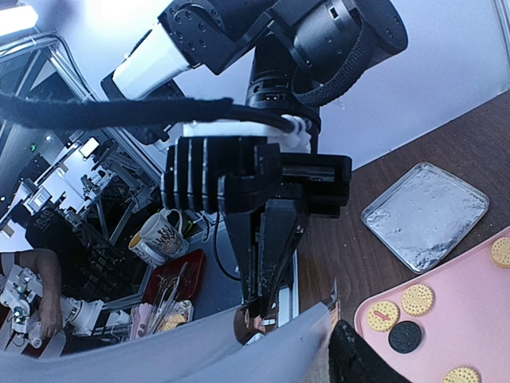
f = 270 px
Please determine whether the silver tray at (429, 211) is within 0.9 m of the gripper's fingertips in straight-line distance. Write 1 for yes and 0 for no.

1

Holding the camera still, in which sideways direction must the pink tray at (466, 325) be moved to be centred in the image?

left

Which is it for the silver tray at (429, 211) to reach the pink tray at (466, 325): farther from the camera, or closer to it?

closer

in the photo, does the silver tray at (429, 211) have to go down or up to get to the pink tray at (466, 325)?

down

